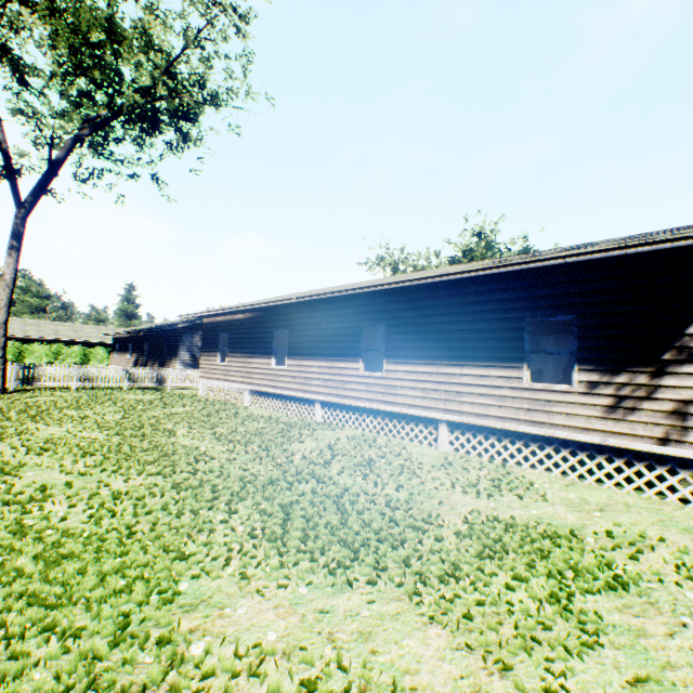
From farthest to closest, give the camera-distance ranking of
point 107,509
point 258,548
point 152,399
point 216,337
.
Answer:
point 216,337, point 152,399, point 107,509, point 258,548

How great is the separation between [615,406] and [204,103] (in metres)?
23.7

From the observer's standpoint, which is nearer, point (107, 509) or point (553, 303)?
point (107, 509)

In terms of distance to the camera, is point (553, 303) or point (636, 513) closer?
point (636, 513)

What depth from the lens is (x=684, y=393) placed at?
20.0ft

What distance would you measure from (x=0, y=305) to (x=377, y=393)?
58.2ft

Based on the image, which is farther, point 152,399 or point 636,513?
point 152,399

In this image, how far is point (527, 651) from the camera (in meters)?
2.66

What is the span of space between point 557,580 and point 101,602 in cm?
427

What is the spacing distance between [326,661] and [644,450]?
6976 millimetres

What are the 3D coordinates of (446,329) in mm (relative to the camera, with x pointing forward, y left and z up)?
(9359, -2705, 453)

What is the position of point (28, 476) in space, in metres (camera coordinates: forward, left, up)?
(5.85, 5.36, -2.20)

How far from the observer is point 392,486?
6312 mm

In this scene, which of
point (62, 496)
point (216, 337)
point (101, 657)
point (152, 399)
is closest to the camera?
point (101, 657)

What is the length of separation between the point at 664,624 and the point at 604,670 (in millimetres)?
1042

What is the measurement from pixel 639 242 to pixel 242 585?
25.3 feet

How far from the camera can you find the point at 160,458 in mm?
6848

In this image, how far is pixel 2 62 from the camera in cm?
1611

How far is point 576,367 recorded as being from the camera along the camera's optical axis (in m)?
7.23

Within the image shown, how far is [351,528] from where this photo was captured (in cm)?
449

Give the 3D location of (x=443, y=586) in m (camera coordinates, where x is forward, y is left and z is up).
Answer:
(3.44, -0.96, -2.38)

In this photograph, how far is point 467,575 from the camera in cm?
359

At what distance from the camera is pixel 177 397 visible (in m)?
17.6
